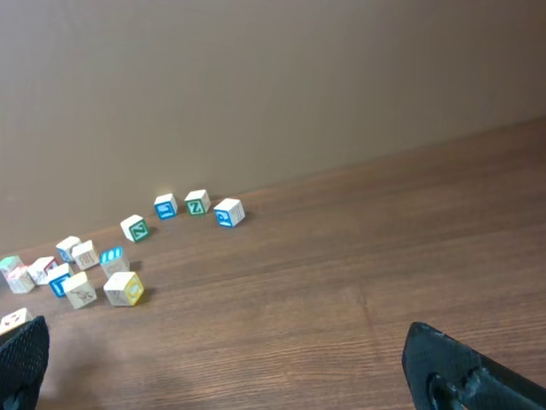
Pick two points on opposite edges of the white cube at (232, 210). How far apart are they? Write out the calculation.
Real span ≈ 4.0 cm
Endpoints: (217, 218), (242, 206)
Span in the image = √((242 - 217)² + (218 - 206)²) = 28 px
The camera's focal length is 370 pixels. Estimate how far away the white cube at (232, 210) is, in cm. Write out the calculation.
Depth = focal length · real span / span in the image = 370 · 4.0 / 28 = 52.9 cm
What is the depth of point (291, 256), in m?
0.434
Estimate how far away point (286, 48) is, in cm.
53.8
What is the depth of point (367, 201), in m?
0.494
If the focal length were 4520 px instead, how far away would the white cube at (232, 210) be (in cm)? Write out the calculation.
Depth = focal length · real span / span in the image = 4520 · 4.0 / 28 = 645.7 cm
